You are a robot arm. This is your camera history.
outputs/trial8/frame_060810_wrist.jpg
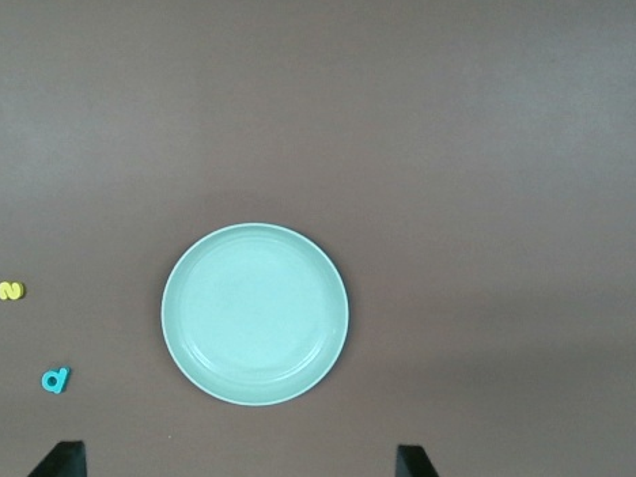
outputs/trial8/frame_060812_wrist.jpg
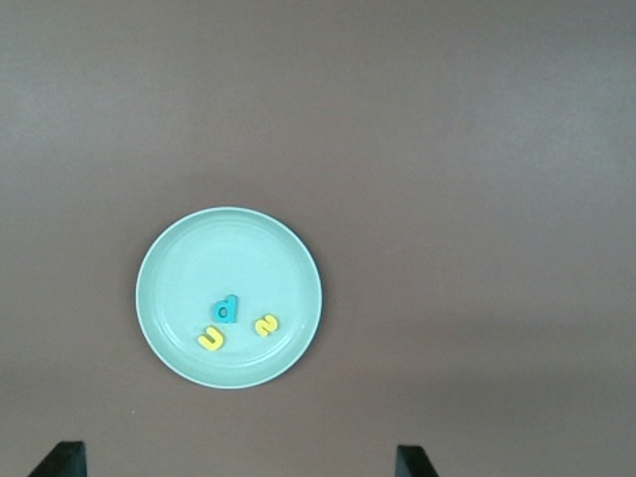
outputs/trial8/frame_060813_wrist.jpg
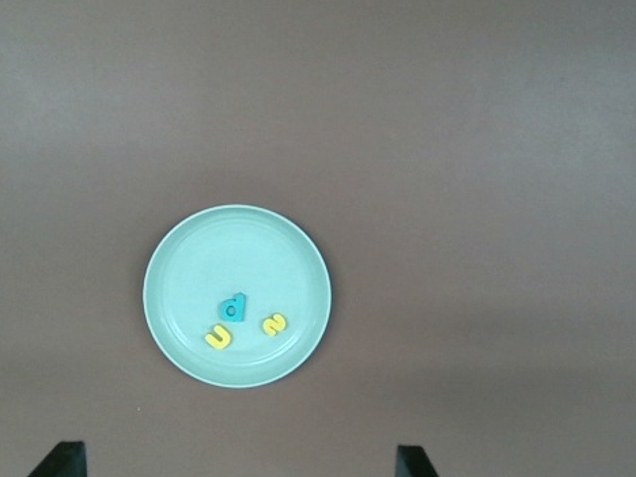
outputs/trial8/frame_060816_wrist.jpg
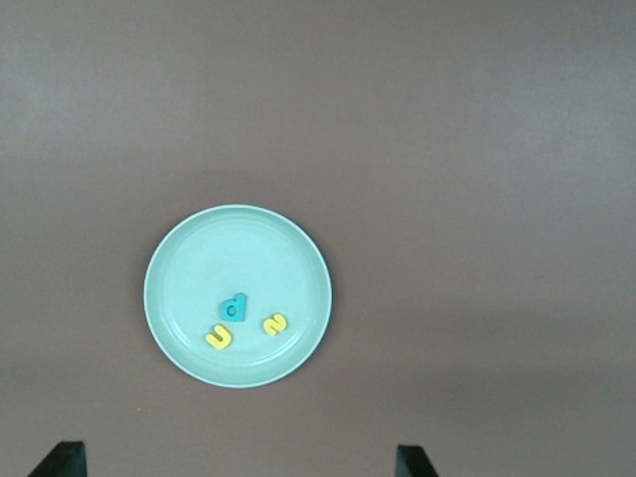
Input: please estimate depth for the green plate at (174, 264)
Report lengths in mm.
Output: 554 millimetres
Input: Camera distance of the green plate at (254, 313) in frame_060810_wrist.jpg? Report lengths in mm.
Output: 569 millimetres
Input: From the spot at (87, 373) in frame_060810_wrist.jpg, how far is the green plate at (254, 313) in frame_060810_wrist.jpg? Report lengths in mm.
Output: 204 millimetres
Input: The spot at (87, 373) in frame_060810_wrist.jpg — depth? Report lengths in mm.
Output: 570 millimetres
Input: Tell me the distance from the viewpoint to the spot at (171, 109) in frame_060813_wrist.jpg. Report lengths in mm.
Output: 548 millimetres
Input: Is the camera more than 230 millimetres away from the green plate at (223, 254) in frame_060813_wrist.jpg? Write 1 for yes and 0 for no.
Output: 1
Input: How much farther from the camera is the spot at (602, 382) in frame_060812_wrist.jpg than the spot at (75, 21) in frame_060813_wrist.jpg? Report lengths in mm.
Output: 87 millimetres
